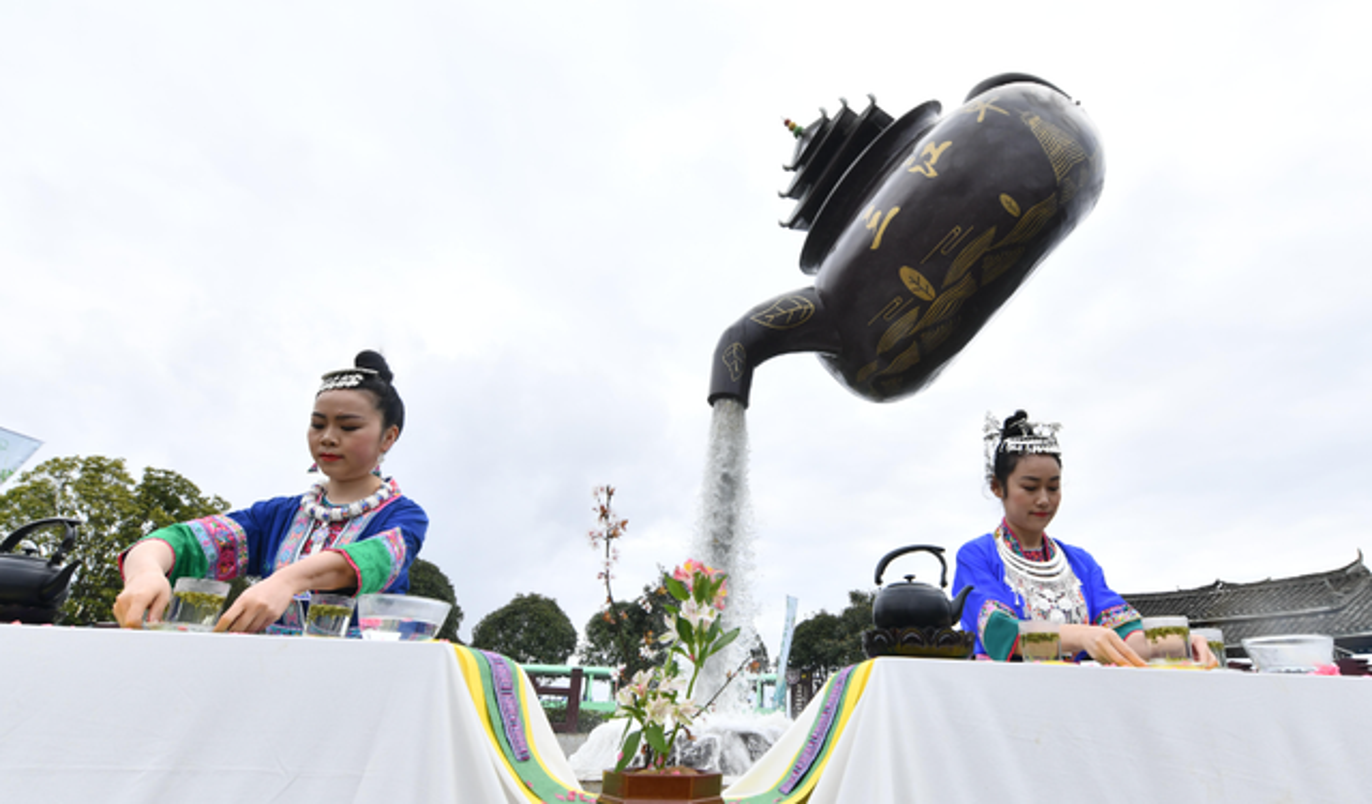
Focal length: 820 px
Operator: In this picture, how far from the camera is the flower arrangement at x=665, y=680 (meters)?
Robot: 1.596m
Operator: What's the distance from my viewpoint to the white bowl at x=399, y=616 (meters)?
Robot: 1.494m
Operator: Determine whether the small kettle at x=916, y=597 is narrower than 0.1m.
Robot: no
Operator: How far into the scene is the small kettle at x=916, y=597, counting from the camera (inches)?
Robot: 65.0in
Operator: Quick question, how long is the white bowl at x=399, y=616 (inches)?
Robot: 6.3in
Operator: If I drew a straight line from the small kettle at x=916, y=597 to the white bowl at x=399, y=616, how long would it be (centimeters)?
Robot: 99.8cm
